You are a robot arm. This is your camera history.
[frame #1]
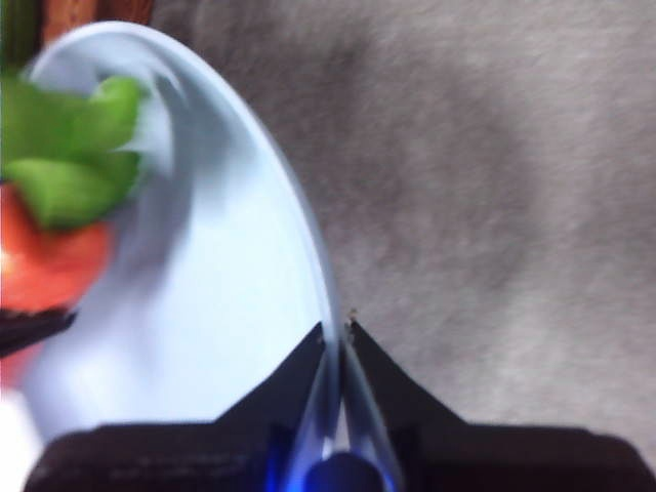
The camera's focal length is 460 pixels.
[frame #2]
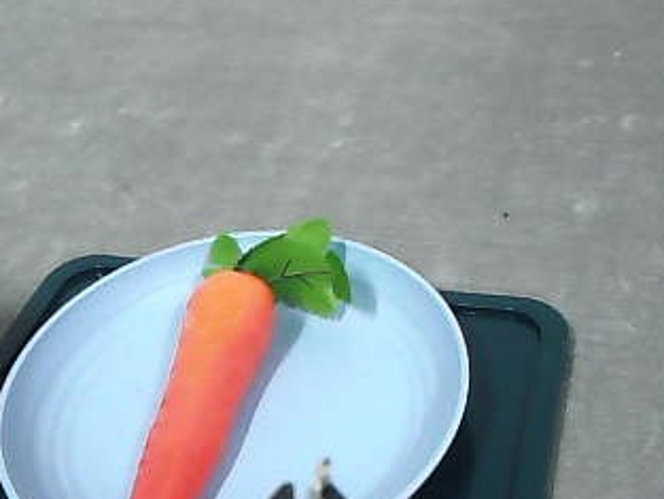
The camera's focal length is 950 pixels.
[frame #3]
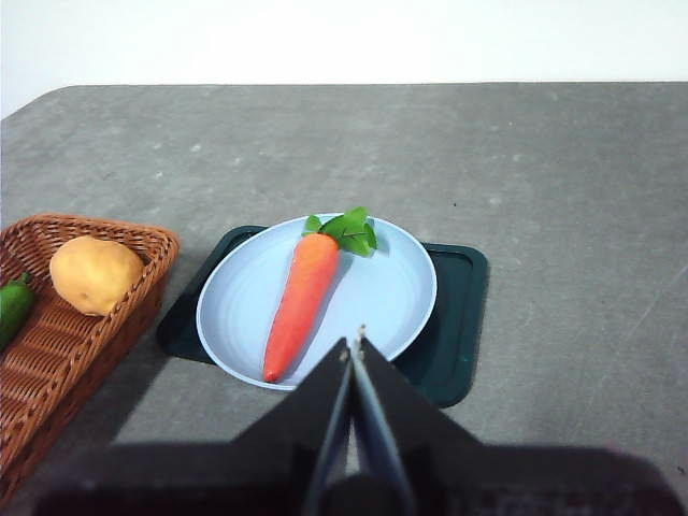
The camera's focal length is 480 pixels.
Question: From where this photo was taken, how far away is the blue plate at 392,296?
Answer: 413 mm

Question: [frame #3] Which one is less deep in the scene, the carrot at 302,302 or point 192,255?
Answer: the carrot at 302,302

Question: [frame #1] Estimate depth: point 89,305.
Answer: 193 mm

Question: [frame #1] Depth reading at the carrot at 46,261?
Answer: 163 mm

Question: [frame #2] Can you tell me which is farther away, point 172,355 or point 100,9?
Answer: point 100,9

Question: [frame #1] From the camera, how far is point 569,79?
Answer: 184 mm

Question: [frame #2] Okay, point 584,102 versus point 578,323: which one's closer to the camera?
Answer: point 578,323

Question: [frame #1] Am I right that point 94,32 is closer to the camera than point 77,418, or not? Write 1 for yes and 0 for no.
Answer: 1

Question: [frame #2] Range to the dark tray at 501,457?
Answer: 381 mm

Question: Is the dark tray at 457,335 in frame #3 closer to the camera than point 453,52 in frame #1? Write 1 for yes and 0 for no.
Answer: 0

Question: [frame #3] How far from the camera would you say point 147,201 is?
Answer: 586 mm

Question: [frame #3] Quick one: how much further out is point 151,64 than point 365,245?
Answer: 389 mm

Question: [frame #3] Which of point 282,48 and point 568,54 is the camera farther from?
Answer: point 282,48

